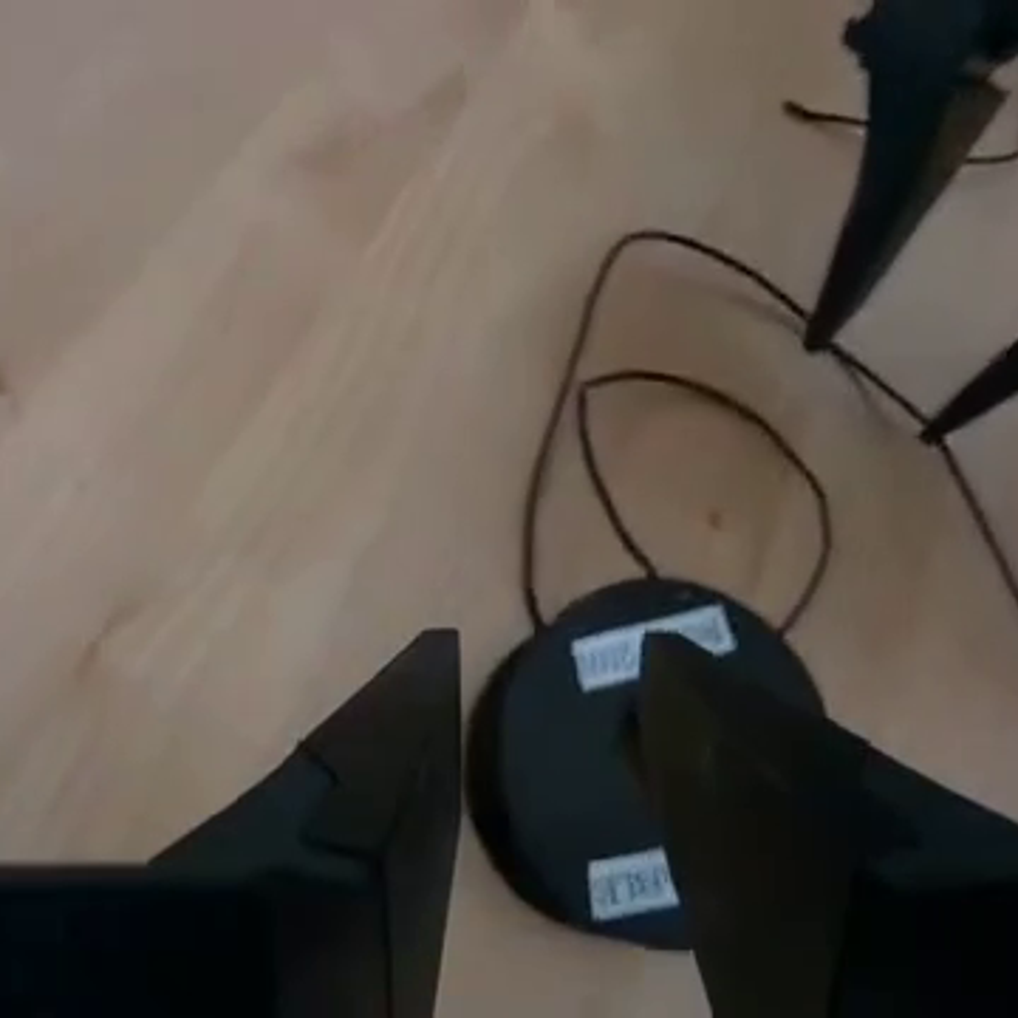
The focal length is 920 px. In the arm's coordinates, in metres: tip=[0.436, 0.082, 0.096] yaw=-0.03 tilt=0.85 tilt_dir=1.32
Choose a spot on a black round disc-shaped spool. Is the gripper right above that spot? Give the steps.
Black round disc-shaped spool: at (566, 829)
Going straight down, the gripper lands at: (414, 810)
Error right in the picture ≈ 0.023 m
Error up in the picture ≈ -0.006 m
Picture right, in the arm's axes = (cos(yaw), sin(yaw)) = (cos(-0.03), sin(-0.03)) = (1.000, -0.030)
Picture up, in the arm's axes = (-sin(yaw), cos(yaw)) = (0.030, 1.000)
Move = error right * picture right + error up * picture up = 0.023 * (1.000, -0.030) + (-0.006) * (0.030, 1.000) = (0.023, -0.007) m
New position = tip + move = (0.436, 0.082) + (0.023, -0.007) = (0.459, 0.075) m
Length of the move = sqrt(0.023^2 + (-0.007)^2) = 0.024 m
Lined up (within 0.02 m)? 0.024 >= 0.02, so no
